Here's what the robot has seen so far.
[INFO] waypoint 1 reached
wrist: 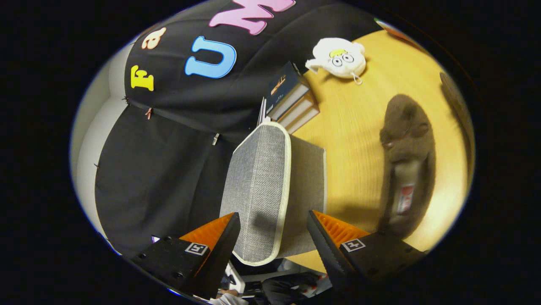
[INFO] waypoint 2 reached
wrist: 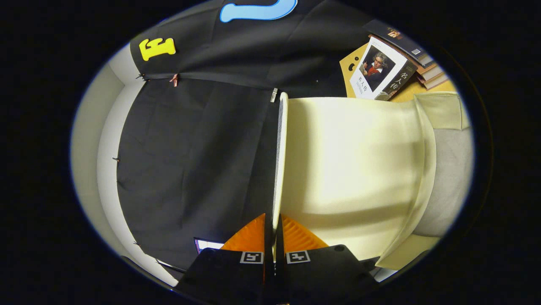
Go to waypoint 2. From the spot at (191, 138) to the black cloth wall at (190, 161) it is 14.1 cm.
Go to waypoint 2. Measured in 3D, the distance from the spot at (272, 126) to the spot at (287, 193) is 65.7 cm.
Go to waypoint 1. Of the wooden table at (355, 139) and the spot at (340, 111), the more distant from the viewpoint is the spot at (340, 111).
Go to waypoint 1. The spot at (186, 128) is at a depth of 97.7 cm.
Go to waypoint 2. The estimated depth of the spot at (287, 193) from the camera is 15.3 cm.
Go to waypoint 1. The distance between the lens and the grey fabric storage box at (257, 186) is 18.2 cm.
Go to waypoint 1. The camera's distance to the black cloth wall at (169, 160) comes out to 84.3 cm.
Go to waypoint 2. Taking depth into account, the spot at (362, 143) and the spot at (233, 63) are 80.1 cm apart.
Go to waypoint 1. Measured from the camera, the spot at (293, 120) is 41.8 cm away.
